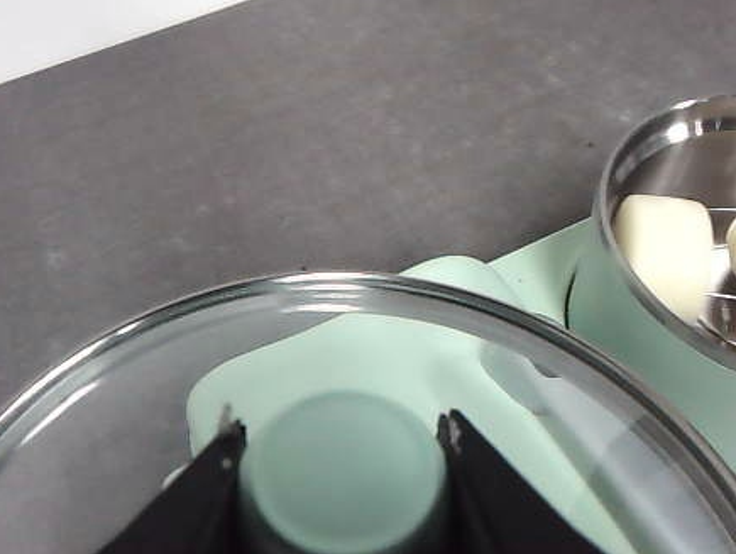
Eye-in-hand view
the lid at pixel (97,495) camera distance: 16 centimeters
